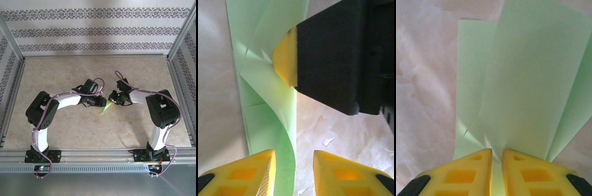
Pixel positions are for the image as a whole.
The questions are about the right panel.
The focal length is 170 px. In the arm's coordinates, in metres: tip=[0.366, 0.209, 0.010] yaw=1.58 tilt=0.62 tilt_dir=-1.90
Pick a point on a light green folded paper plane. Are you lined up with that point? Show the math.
Light green folded paper plane: at (535, 81)
Spot straight below the gripper: (500, 157)
Offset right in the picture ~ 0.017 m
Offset up in the picture ~ 0.044 m
Picture right, in the arm's axes = (cos(yaw), sin(yaw)) = (cos(1.58), sin(1.58)) = (-0.009, 1.000)
Picture up, in the arm's axes = (-sin(yaw), cos(yaw)) = (-1.000, -0.009)
Move = offset right * picture right + offset up * picture up = 0.017 * (-0.009, 1.000) + 0.044 * (-1.000, -0.009) = (-0.044, 0.017) m
Target = tip + move = (0.366, 0.209) + (-0.044, 0.017) = (0.322, 0.226) m
Distance to move = sqrt((-0.044)**2 + 0.017**2) = 0.047 m
Lined up (within 0.02 m)? 0.047 >= 0.02, so no
